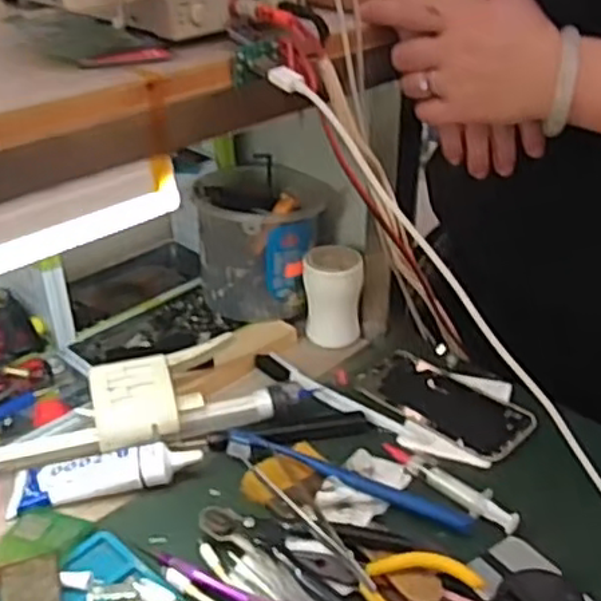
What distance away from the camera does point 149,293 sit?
0.81m

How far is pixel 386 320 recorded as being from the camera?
0.71 meters

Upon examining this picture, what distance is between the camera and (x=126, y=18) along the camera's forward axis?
1.635 ft

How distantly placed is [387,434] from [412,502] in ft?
0.25

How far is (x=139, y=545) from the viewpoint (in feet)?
1.73

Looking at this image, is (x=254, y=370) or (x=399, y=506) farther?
(x=254, y=370)

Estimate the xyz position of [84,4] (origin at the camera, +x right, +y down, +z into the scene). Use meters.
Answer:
(-0.119, -0.163, 0.429)

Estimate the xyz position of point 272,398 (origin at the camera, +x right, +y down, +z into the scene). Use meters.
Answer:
(-0.022, 0.077, 0.615)

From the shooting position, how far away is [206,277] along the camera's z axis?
0.74 meters

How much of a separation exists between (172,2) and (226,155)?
306 mm

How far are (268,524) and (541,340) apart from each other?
415mm

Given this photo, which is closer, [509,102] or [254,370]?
[509,102]

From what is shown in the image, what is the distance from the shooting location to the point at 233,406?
60.6 centimetres

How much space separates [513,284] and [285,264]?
26.9 centimetres

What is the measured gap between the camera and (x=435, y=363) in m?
0.68

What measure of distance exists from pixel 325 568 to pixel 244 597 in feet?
0.18

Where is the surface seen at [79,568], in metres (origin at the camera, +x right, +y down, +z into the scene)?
(-0.142, 0.172, 0.508)

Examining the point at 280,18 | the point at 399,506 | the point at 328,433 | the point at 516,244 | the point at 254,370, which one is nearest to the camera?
the point at 280,18

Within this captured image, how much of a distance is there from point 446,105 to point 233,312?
0.30m

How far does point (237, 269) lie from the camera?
709 mm

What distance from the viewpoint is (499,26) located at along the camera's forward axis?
507mm

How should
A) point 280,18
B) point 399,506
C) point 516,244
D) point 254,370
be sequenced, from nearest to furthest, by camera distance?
point 280,18
point 399,506
point 254,370
point 516,244

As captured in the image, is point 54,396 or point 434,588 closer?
point 434,588
